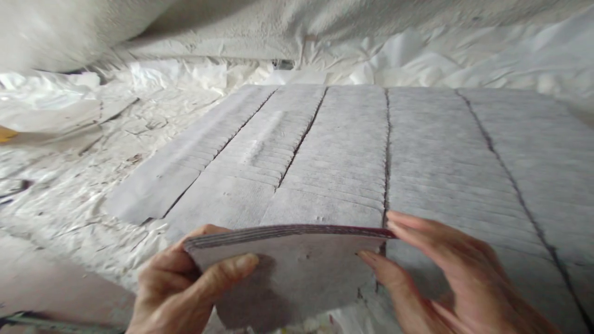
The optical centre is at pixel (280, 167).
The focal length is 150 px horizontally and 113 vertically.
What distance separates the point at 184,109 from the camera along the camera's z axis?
560mm

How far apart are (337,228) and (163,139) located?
1.776 ft

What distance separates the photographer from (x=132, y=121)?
53.5cm

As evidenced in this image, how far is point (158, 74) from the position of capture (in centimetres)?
71.6

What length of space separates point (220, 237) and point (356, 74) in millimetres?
671

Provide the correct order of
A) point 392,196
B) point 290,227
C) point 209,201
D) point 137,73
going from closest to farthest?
1. point 290,227
2. point 392,196
3. point 209,201
4. point 137,73

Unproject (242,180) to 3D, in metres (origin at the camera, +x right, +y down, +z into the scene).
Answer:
(-0.069, 0.031, 0.269)

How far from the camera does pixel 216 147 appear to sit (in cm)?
34.4

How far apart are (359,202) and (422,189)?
0.099m

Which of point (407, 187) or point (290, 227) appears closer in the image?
point (290, 227)

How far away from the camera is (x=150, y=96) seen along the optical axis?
677mm

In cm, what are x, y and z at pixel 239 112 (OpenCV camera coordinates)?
(-11.9, -20.9, 42.8)

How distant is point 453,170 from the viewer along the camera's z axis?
0.788ft

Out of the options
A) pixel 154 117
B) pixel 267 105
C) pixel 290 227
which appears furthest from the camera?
pixel 154 117

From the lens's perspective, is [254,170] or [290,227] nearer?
[290,227]

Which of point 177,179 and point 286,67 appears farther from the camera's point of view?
point 286,67

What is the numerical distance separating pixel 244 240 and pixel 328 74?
2.231 ft

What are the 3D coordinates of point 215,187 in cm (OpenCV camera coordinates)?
(-11.8, 4.8, 27.0)

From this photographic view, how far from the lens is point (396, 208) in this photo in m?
0.213

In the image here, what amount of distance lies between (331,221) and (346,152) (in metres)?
0.166

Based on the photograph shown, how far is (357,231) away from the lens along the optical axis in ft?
0.349

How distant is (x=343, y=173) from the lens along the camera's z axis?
25.8 cm

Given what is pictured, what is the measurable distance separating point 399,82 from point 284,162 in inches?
20.60
